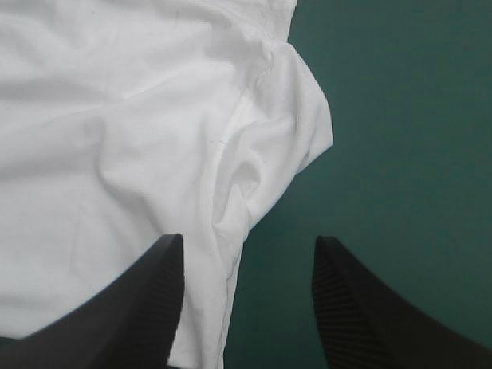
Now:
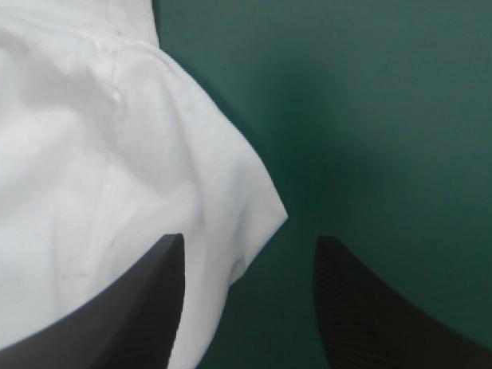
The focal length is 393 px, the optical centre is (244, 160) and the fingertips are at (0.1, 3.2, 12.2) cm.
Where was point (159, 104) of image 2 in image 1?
[285, 67]
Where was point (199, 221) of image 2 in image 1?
[288, 132]
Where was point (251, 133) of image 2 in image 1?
[326, 94]
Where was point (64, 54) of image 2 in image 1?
[250, 32]
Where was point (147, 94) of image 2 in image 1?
[282, 61]
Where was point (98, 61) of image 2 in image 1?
[265, 39]
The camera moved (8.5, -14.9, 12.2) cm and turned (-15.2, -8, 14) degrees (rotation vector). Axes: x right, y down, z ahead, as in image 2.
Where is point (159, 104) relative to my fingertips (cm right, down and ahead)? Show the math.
Same point in image 1: (285, 67)
Lens distortion: small
Corrected for the turn = (285, 67) rotated by (15.2, 8, -14) degrees = (308, -72)
Parallax in y = -72 − 104 = -176 px
Pixels from centre = -72 − 160 = -232 px
Depth = (focal length × move down − pixels from centre × move ahead) / parallax = (393 × (-14.9) − (-232) × 12.2) / (-176) = (-5855.7 − (-2830.4)) / (-176) = -3025.3 / (-176) = 17.2 cm
Right of the camera = (x − centre x) × depth / focal length = (159 − 244) × 17.2 / 393 = -3.7 cm
Down from the camera = (y − centre y) × depth / focal length = (104 − 160) × 17.2 / 393 = -2.5 cm
From the fingertips = (right, down, depth) − fingertips = (-3.7, -2.5, 17.2) − (0.1, 3.2, 12.2) = (-3.8, -5.7, 5.0) cm
Would the fingertips close on that exact spot? no
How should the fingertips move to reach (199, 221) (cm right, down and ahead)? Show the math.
Same point in image 1: (288, 132)
Lens distortion: small
Corrected for the turn = (288, 132) rotated by (15.2, 8, -14) degrees = (327, 3)
Parallax in y = 3 − 221 = -218 px
Pixels from centre = 3 − 160 = -157 px
Depth = (focal length × move down − pixels from centre × move ahead) / parallax = (393 × (-14.9) − (-157) × 12.2) / (-218) = (-5855.7 − (-1915.4)) / (-218) = -3940.3 / (-218) = 18.1 cm
Right of the camera = (x − centre x) × depth / focal length = (199 − 244) × 18.1 / 393 = -2.1 cm
Down from the camera = (y − centre y) × depth / focal length = (221 − 160) × 18.1 / 393 = 2.8 cm
From the fingertips = (right, down, depth) − fingertips = (-2.1, 2.8, 18.1) − (0.1, 3.2, 12.2) = (-2.2, -0.4, 5.9) cm
Would the fingertips close on that exact spot? no
